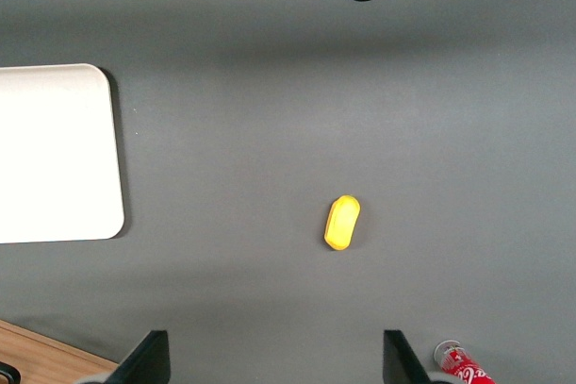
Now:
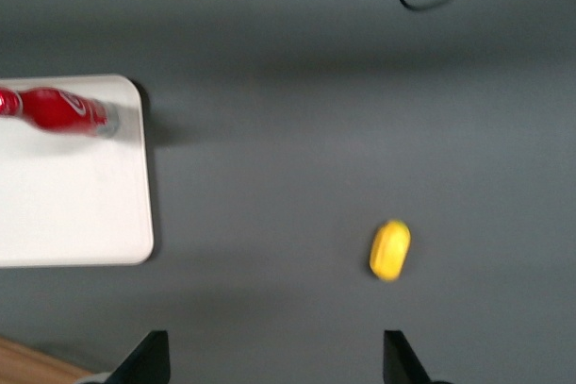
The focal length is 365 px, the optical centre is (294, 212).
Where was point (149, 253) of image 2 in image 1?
[120, 228]
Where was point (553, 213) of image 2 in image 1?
[493, 186]
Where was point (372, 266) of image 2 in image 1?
[327, 238]
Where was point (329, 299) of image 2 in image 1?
[289, 270]
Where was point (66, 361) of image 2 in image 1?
[44, 334]
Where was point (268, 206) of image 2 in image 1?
[230, 183]
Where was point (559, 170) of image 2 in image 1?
[496, 146]
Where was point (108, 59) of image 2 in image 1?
[79, 49]
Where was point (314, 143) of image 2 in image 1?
[271, 125]
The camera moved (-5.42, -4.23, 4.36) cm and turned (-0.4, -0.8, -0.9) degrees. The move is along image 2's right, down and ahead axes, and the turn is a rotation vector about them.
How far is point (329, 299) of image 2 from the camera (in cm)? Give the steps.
In image 1: (289, 270)
Lens distortion: small
With the camera's turn undone = (289, 270) rotated by (0.4, 0.8, 0.9) degrees = (293, 267)
Parallax in x = 293 - 329 = -36 px
Pixels from centre = 293 - 294 = -1 px
Depth = (focal length * move right - pixels from centre * move ahead) / parallax = (365 * (-5.42) - (-1) * 4.36) / (-36) = (-1978.3 - (-4.36)) / (-36) = -1973.94 / (-36) = 54.8 cm
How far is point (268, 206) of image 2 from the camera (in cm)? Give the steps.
In image 1: (230, 183)
Lens distortion: small
With the camera's turn undone = (230, 183) rotated by (0.4, 0.8, 0.9) degrees = (236, 180)
Parallax in x = 236 - 268 = -32 px
Pixels from centre = 236 - 294 = -58 px
Depth = (focal length * move right - pixels from centre * move ahead) / parallax = (365 * (-5.42) - (-58) * 4.36) / (-32) = (-1978.3 - (-252.88)) / (-32) = -1725.42 / (-32) = 53.9 cm
